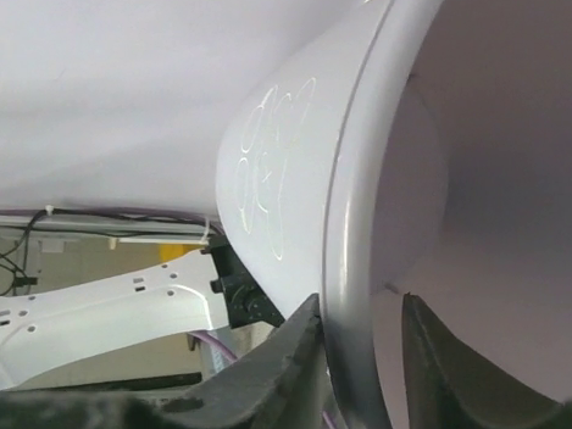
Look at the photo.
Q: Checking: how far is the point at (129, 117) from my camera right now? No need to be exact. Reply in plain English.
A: Roughly 728 mm from the viewpoint.
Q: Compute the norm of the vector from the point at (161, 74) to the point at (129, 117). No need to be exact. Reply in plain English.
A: It's about 76 mm.
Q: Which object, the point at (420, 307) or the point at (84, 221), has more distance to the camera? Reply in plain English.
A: The point at (84, 221) is deeper.
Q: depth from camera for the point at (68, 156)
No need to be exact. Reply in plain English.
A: Maybe 750 mm.
